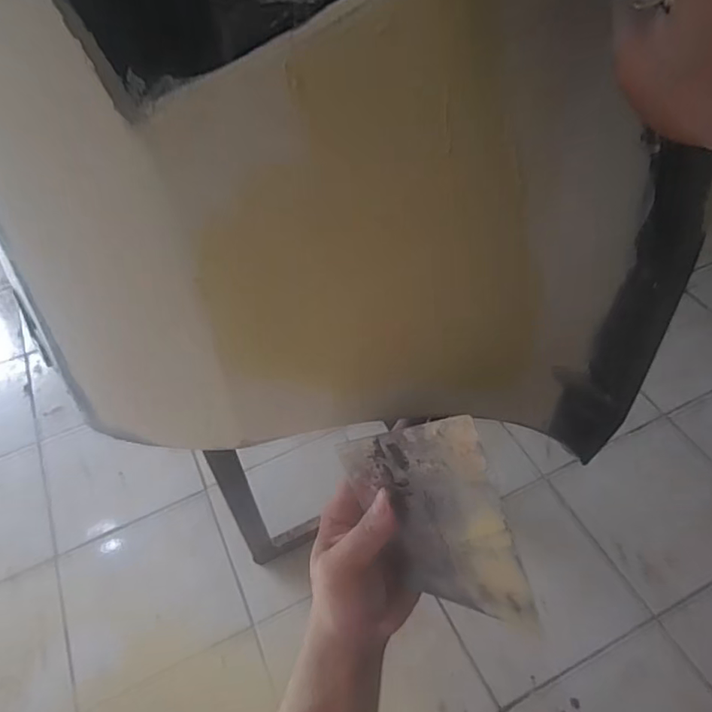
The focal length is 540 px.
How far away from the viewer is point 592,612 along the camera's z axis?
838 millimetres

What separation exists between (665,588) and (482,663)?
353 mm

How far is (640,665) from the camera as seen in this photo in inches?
30.65

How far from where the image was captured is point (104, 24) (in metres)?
0.227

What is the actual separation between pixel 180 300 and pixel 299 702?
0.842 feet

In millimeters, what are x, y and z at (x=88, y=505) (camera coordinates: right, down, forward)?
(-530, 301, 1077)

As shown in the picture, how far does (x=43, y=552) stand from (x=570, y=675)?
3.210ft

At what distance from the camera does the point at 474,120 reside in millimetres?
291

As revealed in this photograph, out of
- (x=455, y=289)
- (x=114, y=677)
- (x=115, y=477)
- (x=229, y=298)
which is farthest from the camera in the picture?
(x=115, y=477)

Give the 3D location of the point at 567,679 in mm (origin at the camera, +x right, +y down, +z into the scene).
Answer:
(332, 508, 780)

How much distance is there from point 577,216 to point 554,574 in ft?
2.398

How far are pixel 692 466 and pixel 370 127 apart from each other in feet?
3.361

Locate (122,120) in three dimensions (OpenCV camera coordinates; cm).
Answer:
(-9.0, -9.0, 22.9)

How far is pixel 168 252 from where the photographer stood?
0.841 feet

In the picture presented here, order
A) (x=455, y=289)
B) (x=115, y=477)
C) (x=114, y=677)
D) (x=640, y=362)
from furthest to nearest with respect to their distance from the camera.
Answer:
1. (x=115, y=477)
2. (x=114, y=677)
3. (x=640, y=362)
4. (x=455, y=289)

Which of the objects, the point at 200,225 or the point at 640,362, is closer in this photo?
the point at 200,225

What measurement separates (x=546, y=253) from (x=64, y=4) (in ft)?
0.886

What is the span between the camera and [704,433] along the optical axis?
39.87 inches

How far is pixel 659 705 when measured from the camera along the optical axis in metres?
0.737

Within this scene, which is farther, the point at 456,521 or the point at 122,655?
the point at 122,655

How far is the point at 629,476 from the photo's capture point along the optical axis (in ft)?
3.255

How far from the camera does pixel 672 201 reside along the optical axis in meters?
0.392
